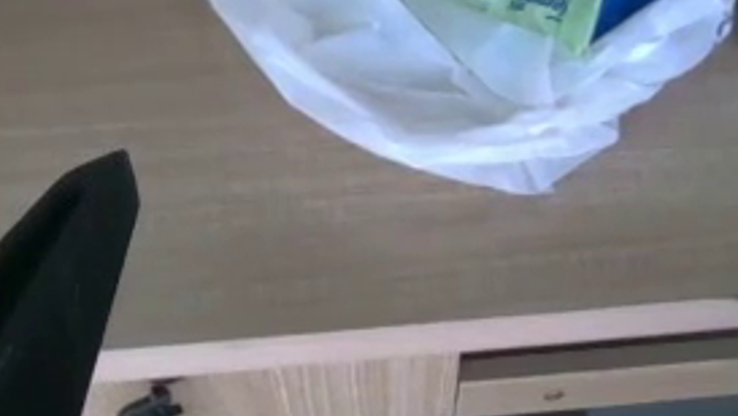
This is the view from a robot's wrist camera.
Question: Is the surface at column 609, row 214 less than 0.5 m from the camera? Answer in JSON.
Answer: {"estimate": true}

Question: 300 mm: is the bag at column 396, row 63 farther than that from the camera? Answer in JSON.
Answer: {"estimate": true}

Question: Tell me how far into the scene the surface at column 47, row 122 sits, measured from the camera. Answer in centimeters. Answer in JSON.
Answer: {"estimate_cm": 46.0}

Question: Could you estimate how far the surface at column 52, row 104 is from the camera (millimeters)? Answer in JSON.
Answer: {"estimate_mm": 468}

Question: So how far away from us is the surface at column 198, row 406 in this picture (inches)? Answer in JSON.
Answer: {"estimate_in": 17.9}

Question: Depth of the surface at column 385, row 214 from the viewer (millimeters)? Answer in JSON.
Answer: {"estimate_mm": 422}

